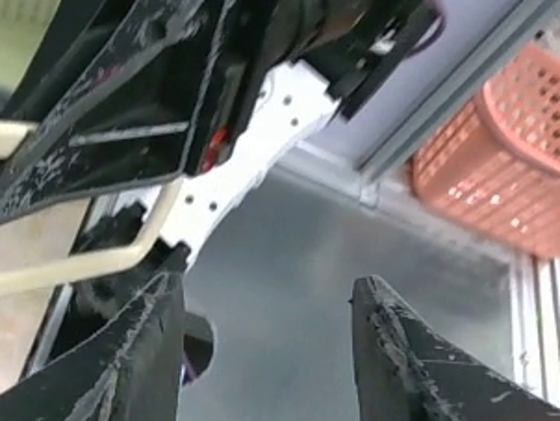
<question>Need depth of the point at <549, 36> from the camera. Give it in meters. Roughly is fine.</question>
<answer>1.25 meters</answer>
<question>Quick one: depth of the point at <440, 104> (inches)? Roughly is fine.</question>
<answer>31 inches</answer>
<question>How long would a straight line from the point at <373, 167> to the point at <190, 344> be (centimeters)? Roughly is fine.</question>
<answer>34 centimeters</answer>
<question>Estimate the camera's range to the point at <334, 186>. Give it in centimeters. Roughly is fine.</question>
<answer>86 centimeters</answer>
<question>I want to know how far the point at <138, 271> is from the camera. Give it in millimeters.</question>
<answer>527 millimeters</answer>
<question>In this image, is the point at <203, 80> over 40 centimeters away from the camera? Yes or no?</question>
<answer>no</answer>
